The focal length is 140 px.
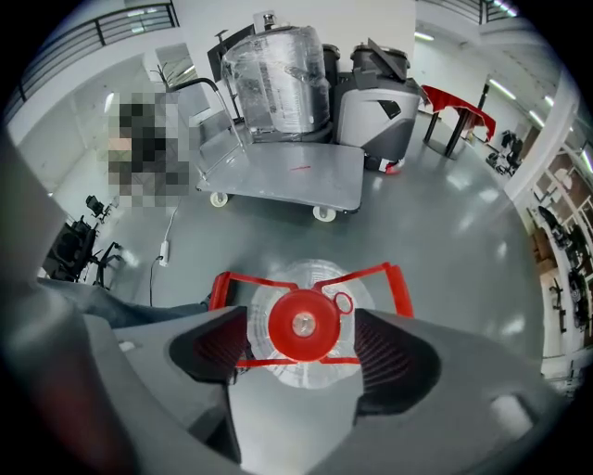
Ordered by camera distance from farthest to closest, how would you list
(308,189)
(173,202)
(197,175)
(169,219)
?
1. (197,175)
2. (173,202)
3. (169,219)
4. (308,189)

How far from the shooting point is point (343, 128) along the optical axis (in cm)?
80.6

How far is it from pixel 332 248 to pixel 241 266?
47.8cm

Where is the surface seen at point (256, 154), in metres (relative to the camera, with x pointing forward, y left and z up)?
(0.950, 0.306, 0.659)

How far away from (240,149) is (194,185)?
26.12 inches

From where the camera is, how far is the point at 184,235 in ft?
2.87

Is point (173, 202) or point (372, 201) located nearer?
point (372, 201)

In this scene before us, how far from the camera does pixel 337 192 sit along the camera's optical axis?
62.6 centimetres

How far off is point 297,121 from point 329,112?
51.6cm

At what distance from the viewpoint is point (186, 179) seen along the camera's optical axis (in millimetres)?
1369

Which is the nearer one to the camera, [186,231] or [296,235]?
[296,235]

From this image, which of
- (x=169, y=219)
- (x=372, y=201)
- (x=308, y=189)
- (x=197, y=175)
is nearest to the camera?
(x=308, y=189)

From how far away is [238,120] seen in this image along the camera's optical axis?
2292mm

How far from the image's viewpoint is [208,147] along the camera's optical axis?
1935mm

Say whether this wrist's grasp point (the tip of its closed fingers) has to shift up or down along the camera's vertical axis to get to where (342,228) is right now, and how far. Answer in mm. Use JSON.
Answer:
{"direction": "up", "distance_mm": 118}

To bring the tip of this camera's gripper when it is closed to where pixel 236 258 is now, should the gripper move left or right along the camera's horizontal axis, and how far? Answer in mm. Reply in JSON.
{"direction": "left", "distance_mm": 318}

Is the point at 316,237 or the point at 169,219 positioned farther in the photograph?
the point at 169,219

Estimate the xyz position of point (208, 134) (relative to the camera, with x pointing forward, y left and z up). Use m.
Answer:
(0.745, 0.611, 0.746)

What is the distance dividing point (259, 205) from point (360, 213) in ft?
2.11

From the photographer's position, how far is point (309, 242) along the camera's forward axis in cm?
72.1

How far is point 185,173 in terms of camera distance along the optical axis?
4.902 feet

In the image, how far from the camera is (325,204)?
1.970ft

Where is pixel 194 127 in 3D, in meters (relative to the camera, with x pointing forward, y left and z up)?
(0.623, 0.647, 0.716)

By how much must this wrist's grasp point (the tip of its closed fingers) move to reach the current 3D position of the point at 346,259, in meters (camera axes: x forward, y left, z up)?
(0.545, -0.253, -0.038)

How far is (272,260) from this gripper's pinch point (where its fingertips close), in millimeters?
603

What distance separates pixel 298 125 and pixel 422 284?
1297mm

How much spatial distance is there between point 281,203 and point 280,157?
33.0 centimetres
